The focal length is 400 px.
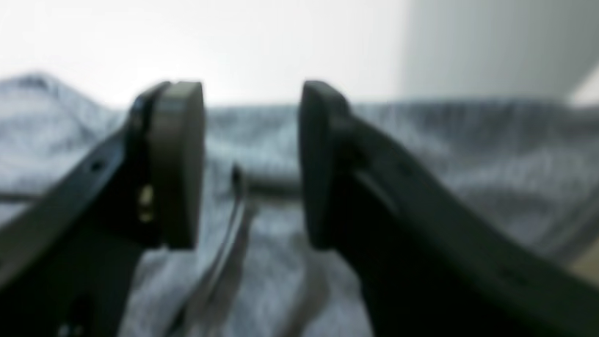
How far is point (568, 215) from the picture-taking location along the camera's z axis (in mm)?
211

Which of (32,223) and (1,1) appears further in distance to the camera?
(1,1)

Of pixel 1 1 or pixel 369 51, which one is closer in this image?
pixel 369 51

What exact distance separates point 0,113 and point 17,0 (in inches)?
5.09

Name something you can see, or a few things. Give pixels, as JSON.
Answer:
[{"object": "rumpled shirt", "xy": [437, 161]}]

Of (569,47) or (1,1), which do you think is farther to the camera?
(1,1)

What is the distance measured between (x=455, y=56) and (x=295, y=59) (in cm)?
9.9

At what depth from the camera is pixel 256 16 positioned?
291mm

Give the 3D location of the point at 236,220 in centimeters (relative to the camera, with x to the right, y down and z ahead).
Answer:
(-3.7, 2.9, 22.8)

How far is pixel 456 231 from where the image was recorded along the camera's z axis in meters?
0.066

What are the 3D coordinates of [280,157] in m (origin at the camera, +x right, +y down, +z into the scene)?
(-0.012, -0.007, 0.248)

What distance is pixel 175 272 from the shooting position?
8.88 inches

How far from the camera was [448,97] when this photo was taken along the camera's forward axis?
24.7 centimetres

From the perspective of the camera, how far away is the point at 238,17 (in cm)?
29.4

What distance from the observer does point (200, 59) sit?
293mm

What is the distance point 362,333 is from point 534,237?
94mm

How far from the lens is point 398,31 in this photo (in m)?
0.264

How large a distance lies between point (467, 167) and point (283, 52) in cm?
13.8
